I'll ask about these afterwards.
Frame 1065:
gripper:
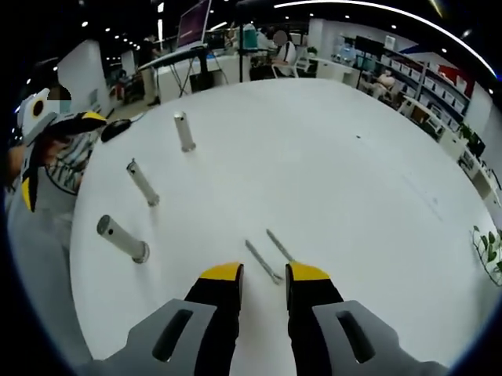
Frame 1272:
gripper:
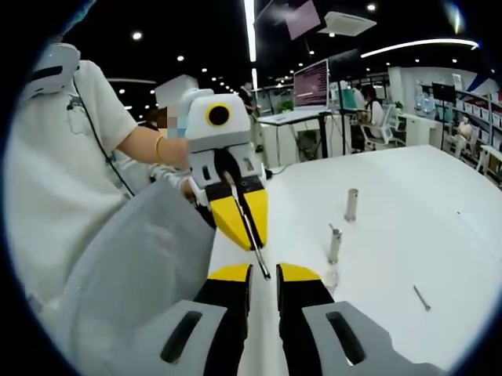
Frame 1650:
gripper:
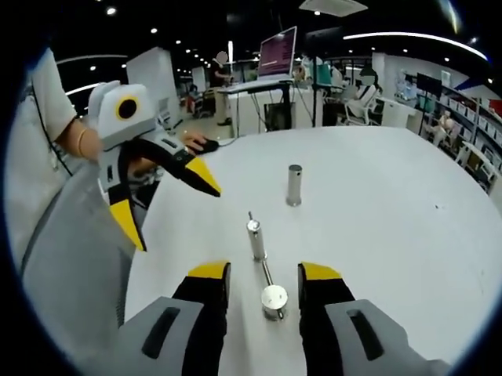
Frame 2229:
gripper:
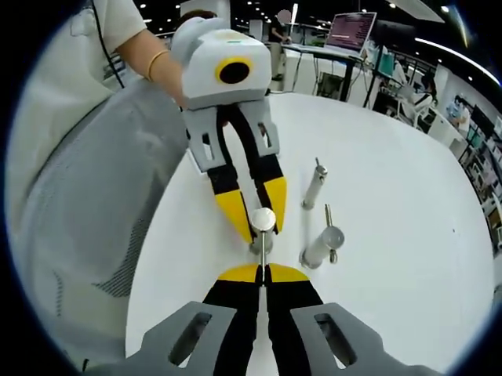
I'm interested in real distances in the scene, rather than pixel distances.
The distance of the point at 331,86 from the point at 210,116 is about 2343 millimetres.
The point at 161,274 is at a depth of 145 millimetres.
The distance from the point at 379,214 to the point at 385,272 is 88 millimetres.
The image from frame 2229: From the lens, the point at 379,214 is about 198 millimetres away.
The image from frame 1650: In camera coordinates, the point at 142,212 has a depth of 270 millimetres.
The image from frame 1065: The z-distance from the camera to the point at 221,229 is 164 millimetres.
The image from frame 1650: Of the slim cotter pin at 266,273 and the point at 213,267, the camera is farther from the slim cotter pin at 266,273.
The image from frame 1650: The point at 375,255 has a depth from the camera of 170 millimetres.
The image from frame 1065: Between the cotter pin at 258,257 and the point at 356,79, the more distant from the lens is the point at 356,79.
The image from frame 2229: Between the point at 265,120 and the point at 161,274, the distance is 197 millimetres.
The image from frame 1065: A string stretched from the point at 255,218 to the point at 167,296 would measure 122 millimetres.
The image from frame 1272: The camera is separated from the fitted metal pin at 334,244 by 199 millimetres.
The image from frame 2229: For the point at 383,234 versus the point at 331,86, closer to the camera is the point at 383,234.
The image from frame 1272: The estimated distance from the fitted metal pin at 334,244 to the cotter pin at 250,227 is 140 millimetres.
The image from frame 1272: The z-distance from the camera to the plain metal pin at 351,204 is 271 millimetres.
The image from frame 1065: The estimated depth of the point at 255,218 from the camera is 174 millimetres.
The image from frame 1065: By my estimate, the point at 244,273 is 136 millimetres from the camera.
